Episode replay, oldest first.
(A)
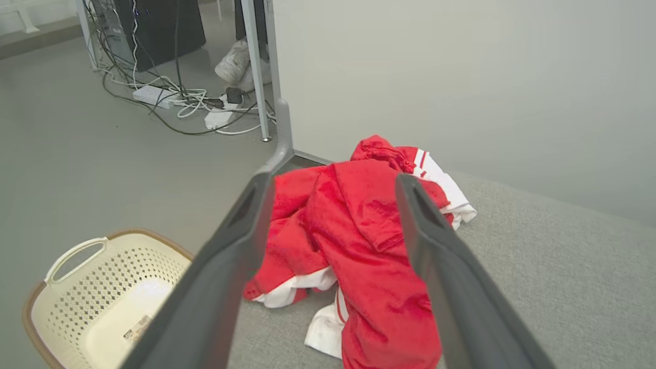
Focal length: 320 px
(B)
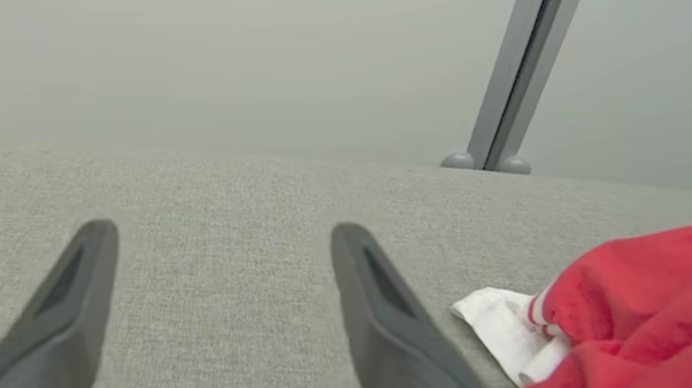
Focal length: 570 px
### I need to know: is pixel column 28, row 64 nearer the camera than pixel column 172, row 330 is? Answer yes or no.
No.

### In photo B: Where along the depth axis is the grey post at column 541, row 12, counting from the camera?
68.1 centimetres.

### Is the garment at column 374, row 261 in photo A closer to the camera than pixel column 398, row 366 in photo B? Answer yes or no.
No.

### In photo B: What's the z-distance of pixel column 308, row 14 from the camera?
62.8 centimetres.

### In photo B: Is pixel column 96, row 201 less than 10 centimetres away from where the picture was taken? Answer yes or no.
No.

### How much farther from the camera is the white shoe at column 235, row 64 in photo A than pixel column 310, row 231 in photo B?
108.8 centimetres.

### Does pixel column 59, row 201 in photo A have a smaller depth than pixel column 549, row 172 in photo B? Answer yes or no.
No.

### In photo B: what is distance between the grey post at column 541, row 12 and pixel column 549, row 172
20.6 centimetres.

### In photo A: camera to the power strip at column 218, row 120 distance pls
131.8 centimetres.

